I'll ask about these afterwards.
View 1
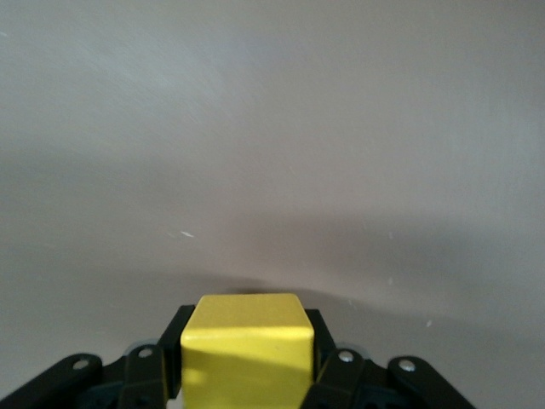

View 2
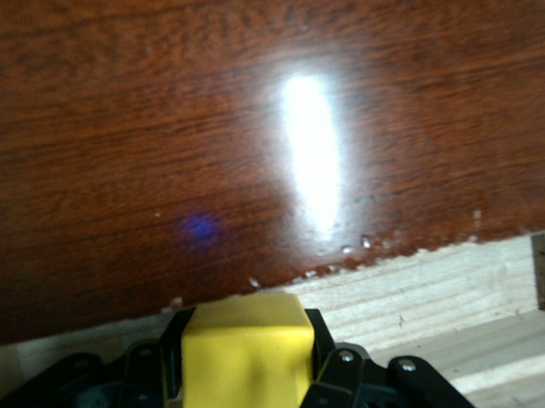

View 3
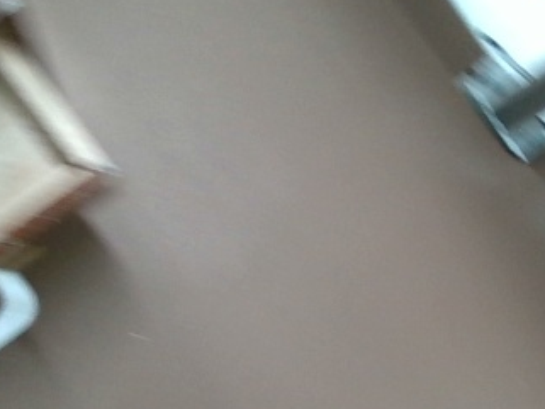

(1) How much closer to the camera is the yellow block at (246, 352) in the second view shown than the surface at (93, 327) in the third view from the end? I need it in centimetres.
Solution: 8.1
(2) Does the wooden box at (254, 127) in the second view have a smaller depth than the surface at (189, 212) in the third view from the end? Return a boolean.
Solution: true
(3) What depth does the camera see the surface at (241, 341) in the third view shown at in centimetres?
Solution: 54.5
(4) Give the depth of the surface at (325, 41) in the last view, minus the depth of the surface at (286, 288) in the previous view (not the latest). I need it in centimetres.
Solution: 43.0
